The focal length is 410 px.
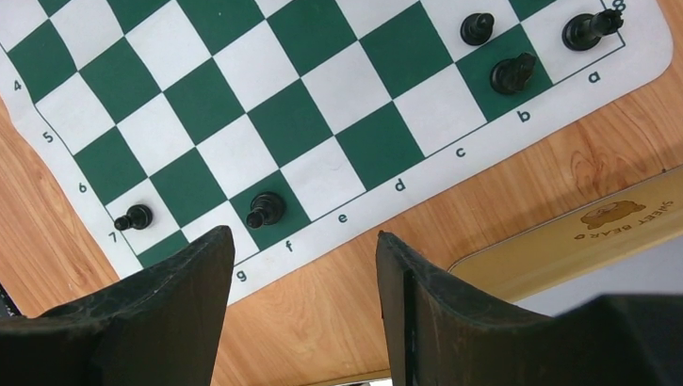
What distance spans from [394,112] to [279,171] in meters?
0.073

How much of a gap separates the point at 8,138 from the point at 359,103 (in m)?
0.225

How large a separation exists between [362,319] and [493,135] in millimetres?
131

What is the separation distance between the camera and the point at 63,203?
0.821ft

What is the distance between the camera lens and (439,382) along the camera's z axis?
0.070 meters

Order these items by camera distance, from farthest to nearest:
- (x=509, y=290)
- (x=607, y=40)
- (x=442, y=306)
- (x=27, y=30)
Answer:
(x=27, y=30) > (x=607, y=40) > (x=509, y=290) > (x=442, y=306)

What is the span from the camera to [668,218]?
6.89 inches

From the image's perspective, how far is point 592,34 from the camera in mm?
196

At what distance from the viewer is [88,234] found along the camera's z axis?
253 mm

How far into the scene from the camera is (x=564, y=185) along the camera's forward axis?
223 millimetres

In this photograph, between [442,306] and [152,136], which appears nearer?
[442,306]

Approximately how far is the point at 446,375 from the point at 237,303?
0.207m

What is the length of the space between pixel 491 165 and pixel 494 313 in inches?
6.38

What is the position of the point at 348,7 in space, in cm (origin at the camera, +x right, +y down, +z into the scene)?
(0.3, -9.9, 21.3)

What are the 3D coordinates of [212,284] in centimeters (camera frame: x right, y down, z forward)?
(-3.8, 2.7, 11.8)

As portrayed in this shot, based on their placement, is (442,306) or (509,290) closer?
(442,306)

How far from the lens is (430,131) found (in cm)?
22.2

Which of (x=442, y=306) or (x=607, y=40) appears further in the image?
(x=607, y=40)

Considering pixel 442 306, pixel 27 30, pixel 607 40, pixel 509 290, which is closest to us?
pixel 442 306

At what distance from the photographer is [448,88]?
0.217 metres

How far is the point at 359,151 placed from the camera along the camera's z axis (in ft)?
0.746

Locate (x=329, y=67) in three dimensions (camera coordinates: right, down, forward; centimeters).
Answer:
(-0.7, -6.9, 22.0)

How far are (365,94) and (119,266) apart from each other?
7.46 inches
